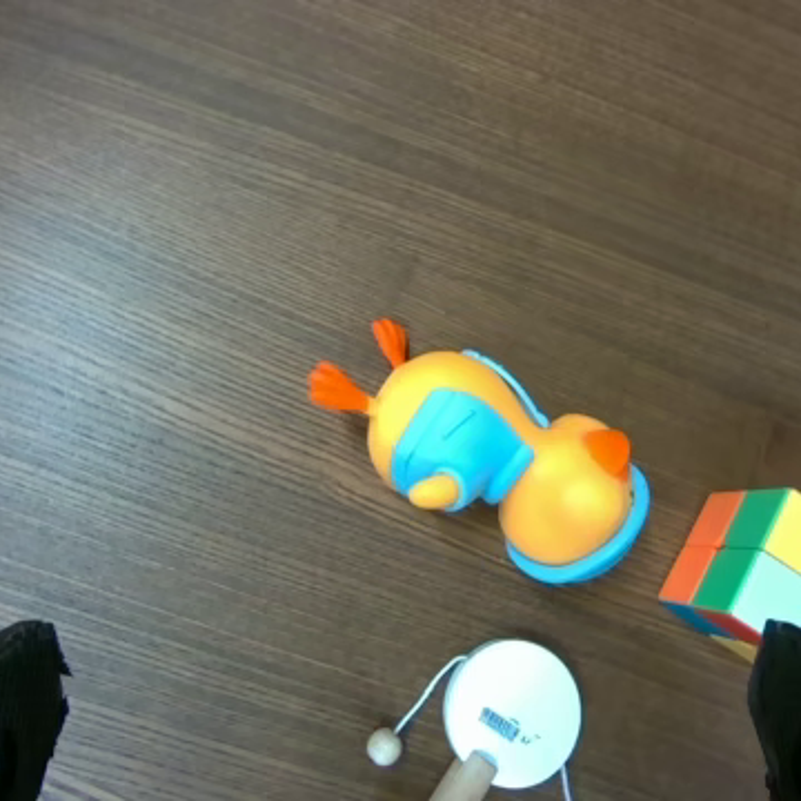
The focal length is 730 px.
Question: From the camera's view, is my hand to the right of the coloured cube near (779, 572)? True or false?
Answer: False

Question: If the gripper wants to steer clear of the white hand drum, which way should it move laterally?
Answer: left

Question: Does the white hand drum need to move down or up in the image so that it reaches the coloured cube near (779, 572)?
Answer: up

